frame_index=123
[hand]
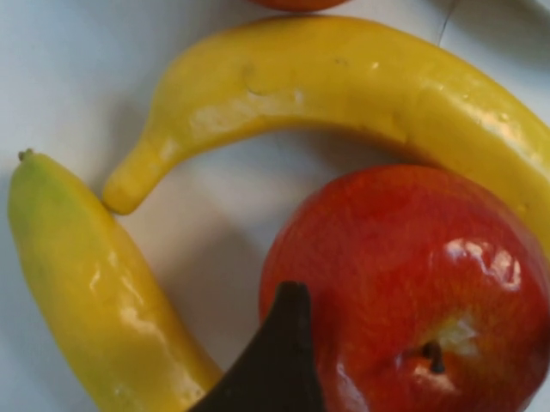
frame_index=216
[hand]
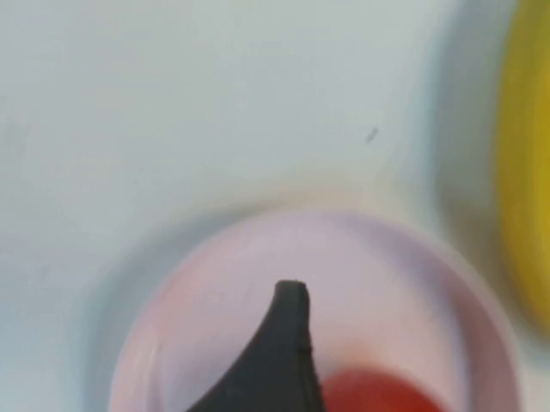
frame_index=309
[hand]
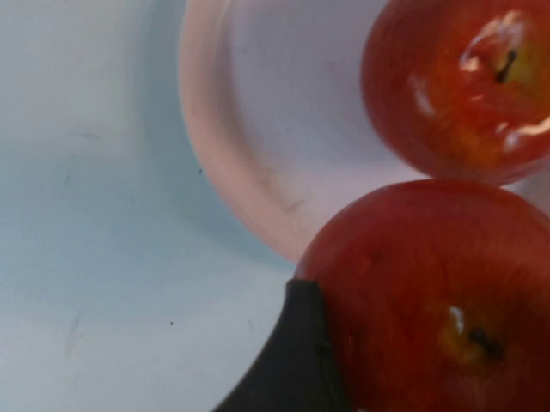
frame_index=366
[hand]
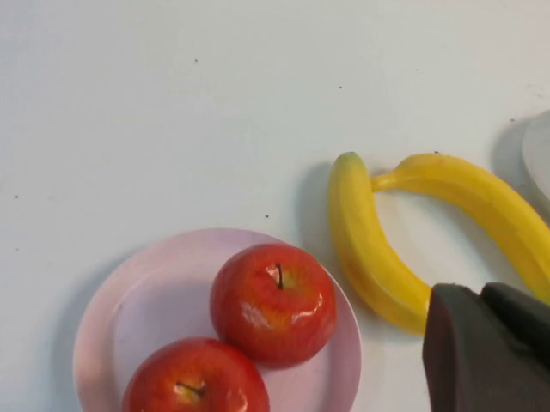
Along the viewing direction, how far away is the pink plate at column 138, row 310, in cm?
36.7 centimeters.
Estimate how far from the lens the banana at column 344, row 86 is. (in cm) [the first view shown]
15.4 centimeters.
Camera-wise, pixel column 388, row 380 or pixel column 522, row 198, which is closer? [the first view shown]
Pixel column 388, row 380.
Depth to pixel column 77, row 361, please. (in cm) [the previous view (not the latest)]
27.7 centimeters.
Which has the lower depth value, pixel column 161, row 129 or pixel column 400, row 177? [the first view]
Pixel column 400, row 177.
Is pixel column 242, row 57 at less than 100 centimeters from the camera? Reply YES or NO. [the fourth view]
YES.
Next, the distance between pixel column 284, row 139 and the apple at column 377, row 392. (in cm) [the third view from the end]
12.7 centimeters.
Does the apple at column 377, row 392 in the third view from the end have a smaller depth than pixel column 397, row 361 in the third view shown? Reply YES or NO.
NO.
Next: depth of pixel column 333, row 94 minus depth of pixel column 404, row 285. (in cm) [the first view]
4.6 centimeters.
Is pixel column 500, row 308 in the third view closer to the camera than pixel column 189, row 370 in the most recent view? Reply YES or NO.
YES.
